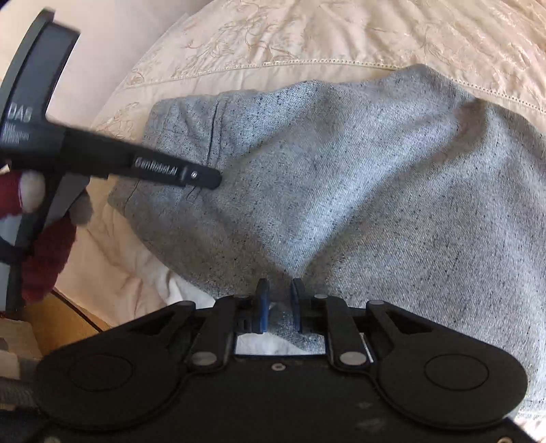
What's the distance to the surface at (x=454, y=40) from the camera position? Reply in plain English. It's 181 mm away.
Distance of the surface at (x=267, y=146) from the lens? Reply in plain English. Around 192 mm.
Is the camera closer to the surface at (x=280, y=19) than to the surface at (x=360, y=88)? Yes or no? no
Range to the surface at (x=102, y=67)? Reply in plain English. About 778 mm.
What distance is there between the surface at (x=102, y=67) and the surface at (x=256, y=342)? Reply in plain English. The distance is about 1291 mm.
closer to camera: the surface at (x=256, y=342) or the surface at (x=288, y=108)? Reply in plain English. I'd say the surface at (x=256, y=342).
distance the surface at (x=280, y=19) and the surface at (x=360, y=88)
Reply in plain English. It's about 229 mm.
